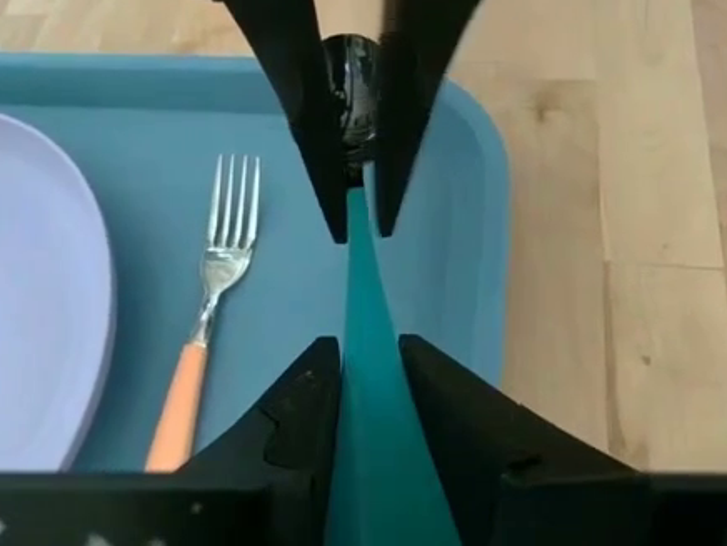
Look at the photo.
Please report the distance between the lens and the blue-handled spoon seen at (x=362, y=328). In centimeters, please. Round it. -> I'd say 10 cm.
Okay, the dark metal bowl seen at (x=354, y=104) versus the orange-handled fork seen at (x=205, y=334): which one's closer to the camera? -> The dark metal bowl is nearer.
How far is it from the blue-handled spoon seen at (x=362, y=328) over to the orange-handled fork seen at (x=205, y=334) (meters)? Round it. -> Around 0.15 m.
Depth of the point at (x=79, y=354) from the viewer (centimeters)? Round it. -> It's about 24 cm away.
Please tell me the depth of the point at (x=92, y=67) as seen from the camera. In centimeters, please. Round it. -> Somewhere near 28 cm.
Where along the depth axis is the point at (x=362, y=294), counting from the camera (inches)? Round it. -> The point at (x=362, y=294) sits about 4 in away.
